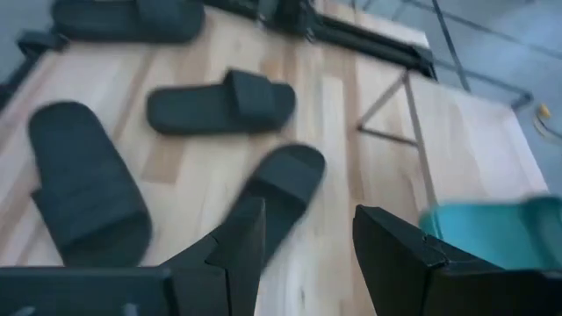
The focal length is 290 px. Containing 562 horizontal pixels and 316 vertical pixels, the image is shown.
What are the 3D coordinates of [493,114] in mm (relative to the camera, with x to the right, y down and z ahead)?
(325, -68, 435)

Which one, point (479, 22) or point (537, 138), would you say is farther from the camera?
point (479, 22)

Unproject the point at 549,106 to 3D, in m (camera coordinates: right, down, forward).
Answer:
(2.461, -0.477, 2.598)

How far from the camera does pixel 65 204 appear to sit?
28.7 centimetres

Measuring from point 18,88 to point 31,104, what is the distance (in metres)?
0.032

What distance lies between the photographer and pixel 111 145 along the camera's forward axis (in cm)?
35.7

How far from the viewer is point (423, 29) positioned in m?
2.685

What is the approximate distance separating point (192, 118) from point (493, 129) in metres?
0.442

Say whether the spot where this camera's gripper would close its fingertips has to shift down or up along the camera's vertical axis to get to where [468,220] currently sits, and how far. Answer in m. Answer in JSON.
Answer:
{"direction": "down", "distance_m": 0.043}

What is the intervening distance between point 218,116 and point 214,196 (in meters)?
0.121

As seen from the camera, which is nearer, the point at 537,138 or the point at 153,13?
the point at 153,13

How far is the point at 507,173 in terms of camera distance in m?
0.378

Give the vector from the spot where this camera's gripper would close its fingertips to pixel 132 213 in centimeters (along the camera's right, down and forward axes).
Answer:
(-17.7, 4.3, 20.5)

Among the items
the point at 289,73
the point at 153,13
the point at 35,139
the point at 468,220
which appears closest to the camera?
the point at 468,220

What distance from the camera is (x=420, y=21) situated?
2751mm

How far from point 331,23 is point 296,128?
0.319m

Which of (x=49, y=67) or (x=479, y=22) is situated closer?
(x=49, y=67)

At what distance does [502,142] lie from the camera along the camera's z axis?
0.407 metres

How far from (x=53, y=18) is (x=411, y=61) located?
712mm

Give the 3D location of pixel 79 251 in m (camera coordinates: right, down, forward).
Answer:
(-0.210, 0.097, 0.293)

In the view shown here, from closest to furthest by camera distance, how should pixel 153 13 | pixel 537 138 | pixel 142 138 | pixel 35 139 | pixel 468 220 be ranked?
pixel 468 220, pixel 35 139, pixel 142 138, pixel 153 13, pixel 537 138

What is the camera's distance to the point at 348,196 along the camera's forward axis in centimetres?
46.3

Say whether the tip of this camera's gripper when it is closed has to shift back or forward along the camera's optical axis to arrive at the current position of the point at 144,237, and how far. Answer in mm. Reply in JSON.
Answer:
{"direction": "forward", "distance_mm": 220}

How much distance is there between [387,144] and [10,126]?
582 millimetres

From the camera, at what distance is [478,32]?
297.8cm

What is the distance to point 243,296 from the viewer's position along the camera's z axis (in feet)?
0.230

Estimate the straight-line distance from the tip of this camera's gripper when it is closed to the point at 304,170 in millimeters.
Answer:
290
